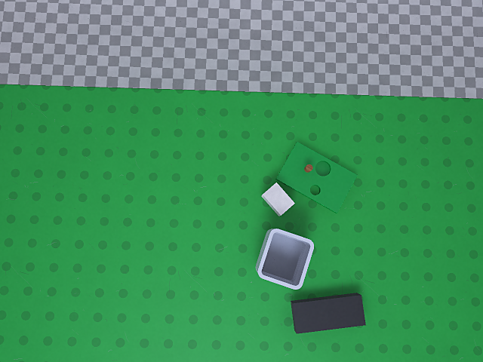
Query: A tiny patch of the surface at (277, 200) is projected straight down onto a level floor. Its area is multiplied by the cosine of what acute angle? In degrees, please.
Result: 0
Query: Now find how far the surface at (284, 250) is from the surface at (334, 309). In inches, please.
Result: 5.6
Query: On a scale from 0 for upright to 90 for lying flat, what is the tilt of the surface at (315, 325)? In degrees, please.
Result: 90
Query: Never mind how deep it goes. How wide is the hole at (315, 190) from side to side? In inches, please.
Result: 0.8
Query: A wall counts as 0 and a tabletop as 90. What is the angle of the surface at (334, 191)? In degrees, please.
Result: 90
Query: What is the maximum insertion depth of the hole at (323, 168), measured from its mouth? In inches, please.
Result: 0.3
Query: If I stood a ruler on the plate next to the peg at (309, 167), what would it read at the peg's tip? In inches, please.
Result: 0.7
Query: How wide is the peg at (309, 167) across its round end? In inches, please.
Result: 0.5
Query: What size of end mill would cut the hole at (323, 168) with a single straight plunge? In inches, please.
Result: 1.2
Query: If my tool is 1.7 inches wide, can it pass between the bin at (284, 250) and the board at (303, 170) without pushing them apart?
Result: yes
